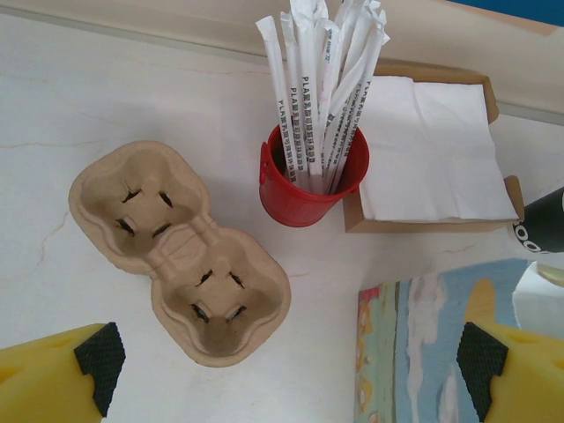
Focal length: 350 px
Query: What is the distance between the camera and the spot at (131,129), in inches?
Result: 16.6
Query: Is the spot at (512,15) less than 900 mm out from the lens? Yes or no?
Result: yes
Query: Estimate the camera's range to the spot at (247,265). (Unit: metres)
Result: 0.320
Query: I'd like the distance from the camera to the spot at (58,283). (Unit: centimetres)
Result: 35.9
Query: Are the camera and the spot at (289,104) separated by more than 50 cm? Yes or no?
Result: no
